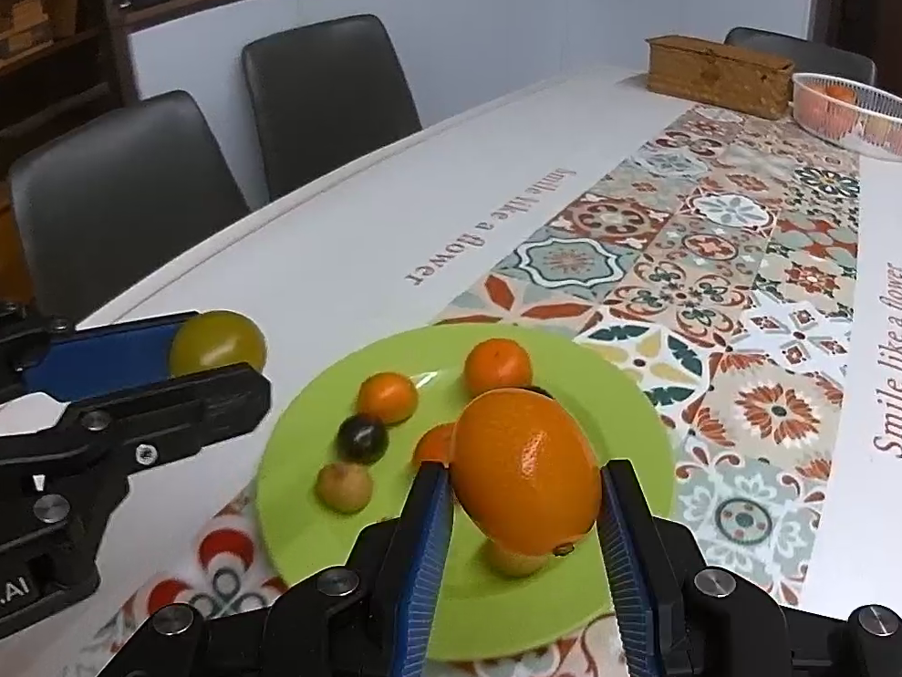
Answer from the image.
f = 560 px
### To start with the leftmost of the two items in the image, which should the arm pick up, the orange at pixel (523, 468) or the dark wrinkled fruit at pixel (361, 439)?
The dark wrinkled fruit

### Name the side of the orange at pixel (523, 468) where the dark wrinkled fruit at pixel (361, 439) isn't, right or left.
Right

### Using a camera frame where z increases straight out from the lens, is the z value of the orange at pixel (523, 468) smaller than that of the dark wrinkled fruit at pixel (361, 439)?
Yes

